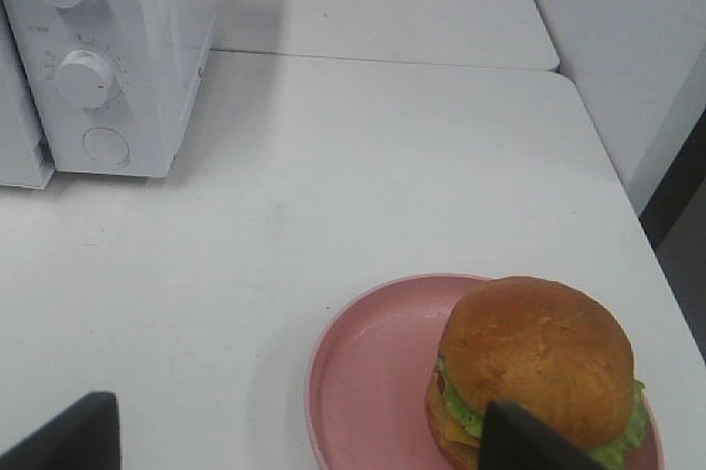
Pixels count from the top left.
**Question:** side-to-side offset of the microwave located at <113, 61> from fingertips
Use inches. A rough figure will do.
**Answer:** My estimate is 5 inches left.

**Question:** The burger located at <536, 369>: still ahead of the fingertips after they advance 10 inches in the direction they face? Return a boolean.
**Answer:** false

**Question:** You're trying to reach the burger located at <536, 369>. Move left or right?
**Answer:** right

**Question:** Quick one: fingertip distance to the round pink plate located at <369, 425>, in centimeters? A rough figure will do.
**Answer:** Distance is 28 centimeters.

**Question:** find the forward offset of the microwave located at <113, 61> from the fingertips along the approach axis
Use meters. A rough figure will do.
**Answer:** About 0.36 meters, forward only.

